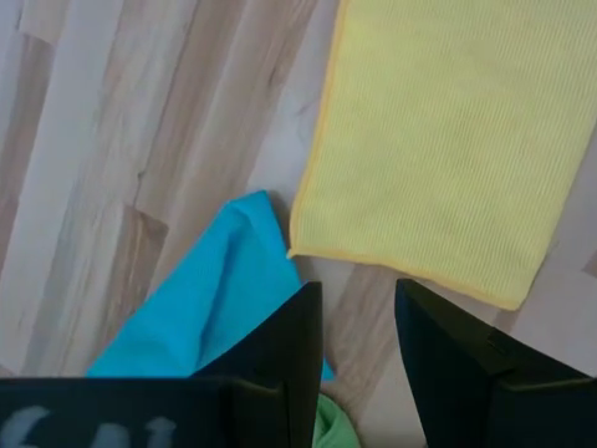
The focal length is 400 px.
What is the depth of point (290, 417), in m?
0.06
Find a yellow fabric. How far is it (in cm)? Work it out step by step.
Position in the image: (469, 80)
Endpoints: (325, 92), (581, 156)
Size in the image = √((581 - 325)² + (156 - 92)²) = 264 px
True size ≈ 14.8 cm
Distance from the camera = focal length × true size / size in the image = 400 × 14.8 / 264 = 22.4 cm
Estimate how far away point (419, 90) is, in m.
0.23
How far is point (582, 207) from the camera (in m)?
0.22
